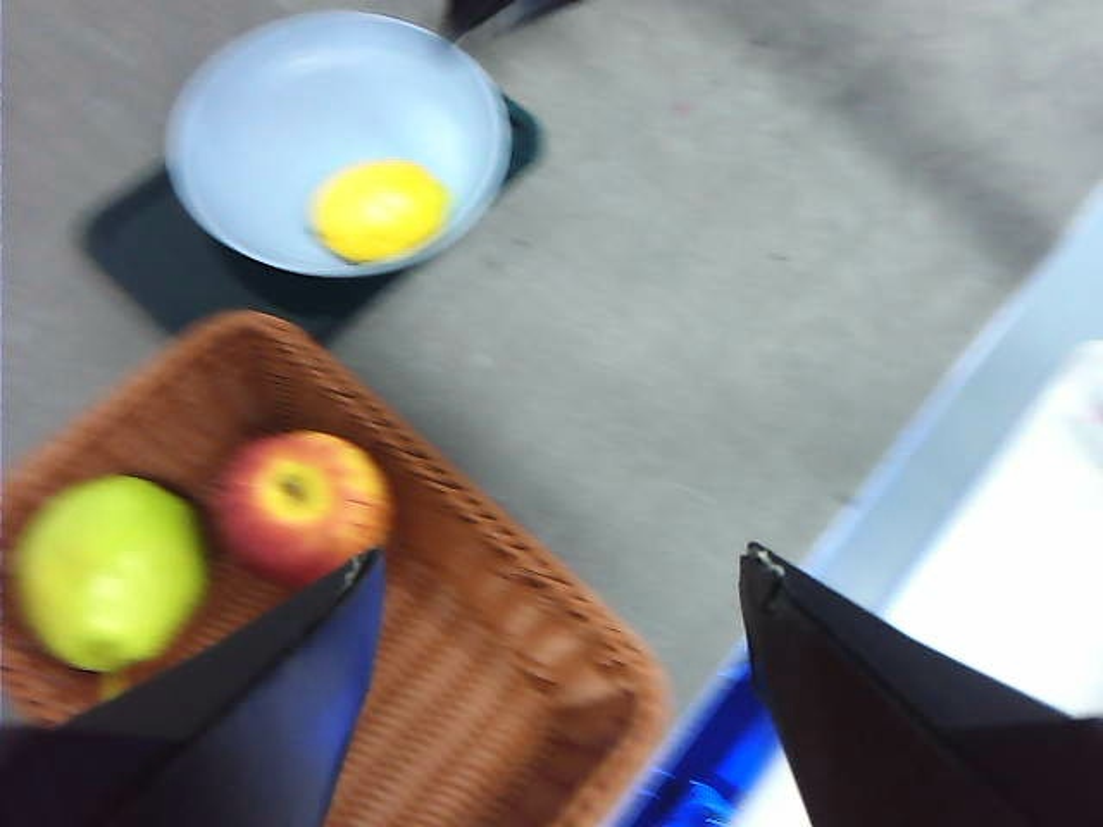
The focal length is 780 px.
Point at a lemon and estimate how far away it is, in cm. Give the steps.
Location: (380, 207)
Opposite edges: (311, 219), (452, 205)
Size in the image = sqrt((452 - 311)^2 + (219 - 205)^2) = 142 px
Actual size: about 8.1 cm
Depth = focal length * actual size / size in the image = 780 * 8.1 / 142 = 44.5 cm
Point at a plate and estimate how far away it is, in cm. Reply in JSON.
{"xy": [278, 123], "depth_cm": 53.1}
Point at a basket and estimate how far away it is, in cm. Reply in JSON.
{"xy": [502, 688], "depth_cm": 38.8}
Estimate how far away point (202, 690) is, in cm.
8.5
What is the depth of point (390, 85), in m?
0.547
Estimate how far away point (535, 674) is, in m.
0.387
